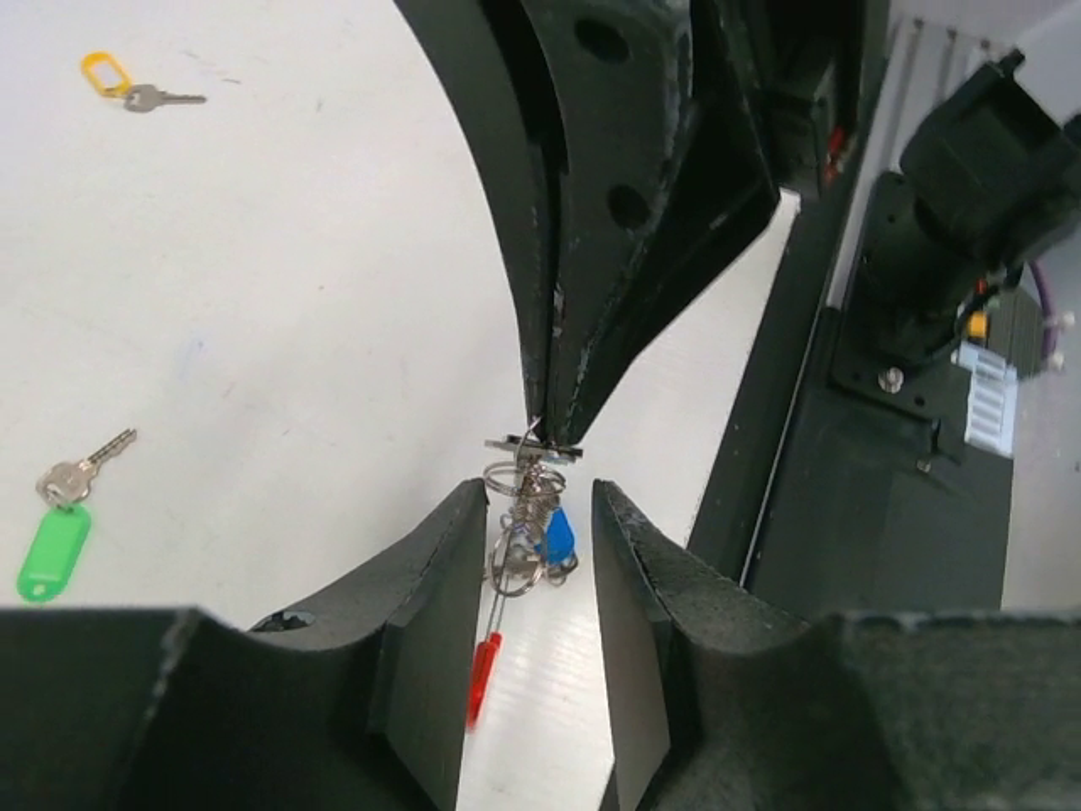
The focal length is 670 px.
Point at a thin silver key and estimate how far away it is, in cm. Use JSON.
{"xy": [65, 485], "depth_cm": 33.9}
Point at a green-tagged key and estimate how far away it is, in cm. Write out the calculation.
Position in the image: (51, 561)
Opposite edges: (33, 544), (75, 562)
Span in pixels = √((75 - 33)² + (562 - 544)²) = 46 px
Physical span ≈ 2.2 cm
Distance from the camera = focal length · physical span / span in pixels = 670 · 2.2 / 46 = 32.0 cm
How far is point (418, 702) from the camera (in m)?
0.070
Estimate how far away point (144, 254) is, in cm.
40.8
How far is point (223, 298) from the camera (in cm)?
39.9
